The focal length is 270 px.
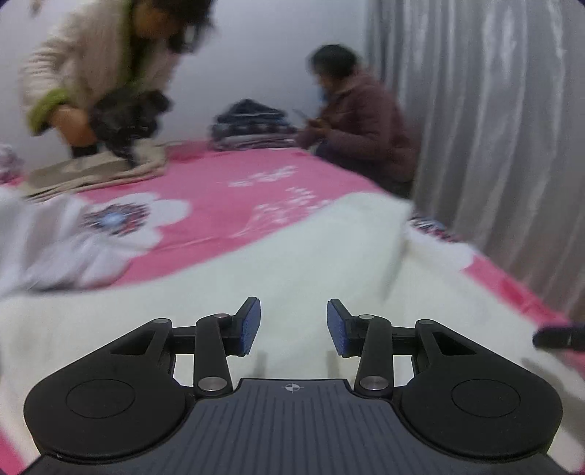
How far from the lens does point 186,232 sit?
356 mm

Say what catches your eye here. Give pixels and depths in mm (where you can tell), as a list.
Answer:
- cream fleece garment (226, 285)
- dark maroon jacket (365, 113)
- pink flowered sheet (219, 182): 519 mm

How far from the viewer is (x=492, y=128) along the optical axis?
84.9 cm

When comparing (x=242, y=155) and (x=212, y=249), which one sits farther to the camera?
(x=242, y=155)

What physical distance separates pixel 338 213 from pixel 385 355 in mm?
265

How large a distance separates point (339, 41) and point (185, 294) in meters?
1.805

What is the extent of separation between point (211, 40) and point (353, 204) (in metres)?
1.494

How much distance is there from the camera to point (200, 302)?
23.1 centimetres

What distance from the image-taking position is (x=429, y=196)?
4.208 feet

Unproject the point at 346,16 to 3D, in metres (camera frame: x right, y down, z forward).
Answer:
(0.342, -1.442, 1.303)

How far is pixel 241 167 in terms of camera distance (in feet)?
1.992

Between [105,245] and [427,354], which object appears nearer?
[427,354]

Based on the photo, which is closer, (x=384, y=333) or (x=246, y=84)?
(x=384, y=333)

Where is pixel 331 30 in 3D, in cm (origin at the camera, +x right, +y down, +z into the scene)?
(24.5, -132.5, 134.5)

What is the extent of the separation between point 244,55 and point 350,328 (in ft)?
5.494

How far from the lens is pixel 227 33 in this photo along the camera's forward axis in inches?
47.56

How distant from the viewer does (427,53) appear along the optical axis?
41.09 inches

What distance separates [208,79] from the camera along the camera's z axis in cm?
132.9
